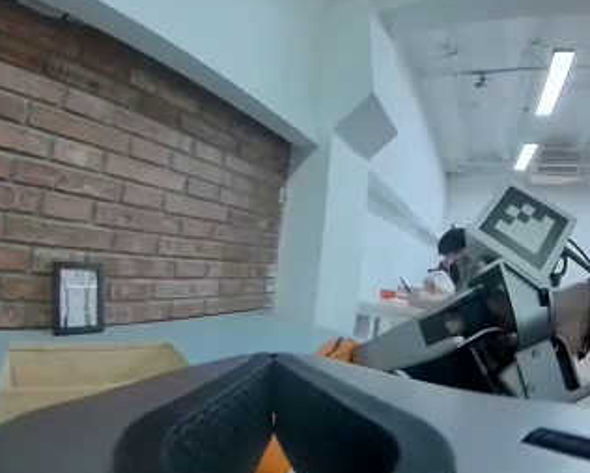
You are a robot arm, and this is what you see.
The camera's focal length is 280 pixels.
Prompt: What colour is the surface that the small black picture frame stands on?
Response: Pale blue

Prompt: Give me the range from the camera to point (280, 141). Use a full sentence.
Response: In this image, the depth of point (280, 141) is roughly 1102 millimetres.

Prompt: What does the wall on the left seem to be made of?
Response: Reddish-brown bricks

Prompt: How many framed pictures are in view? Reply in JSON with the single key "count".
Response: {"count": 1}

